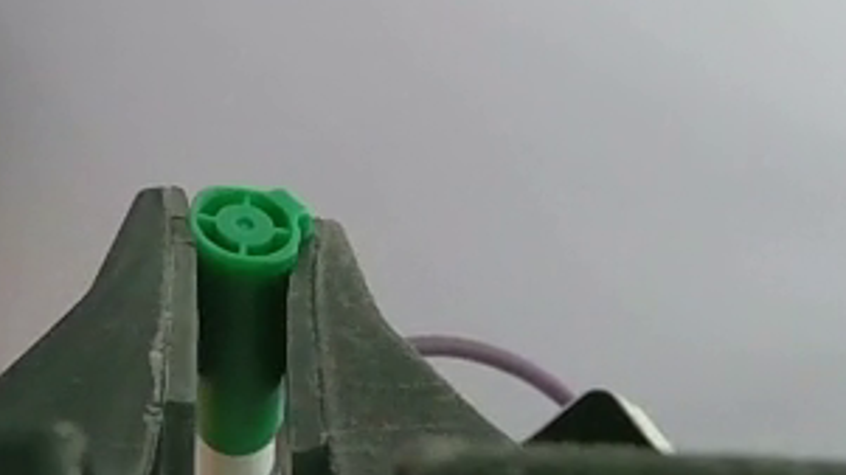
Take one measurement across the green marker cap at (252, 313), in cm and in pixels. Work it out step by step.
Real size ~ 2.7 cm
Edges: (252, 189), (252, 451)
Apparent size = 451 - 189 = 262 px
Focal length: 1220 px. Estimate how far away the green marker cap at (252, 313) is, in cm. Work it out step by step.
Distance = focal length * real size / apparent size = 1220 * 2.7 / 262 = 12.6 cm
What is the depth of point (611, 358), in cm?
83.2
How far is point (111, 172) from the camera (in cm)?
88.2
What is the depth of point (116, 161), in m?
0.882
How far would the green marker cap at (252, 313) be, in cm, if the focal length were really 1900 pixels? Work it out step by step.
Distance = focal length * real size / apparent size = 1900 * 2.7 / 262 = 19.6 cm
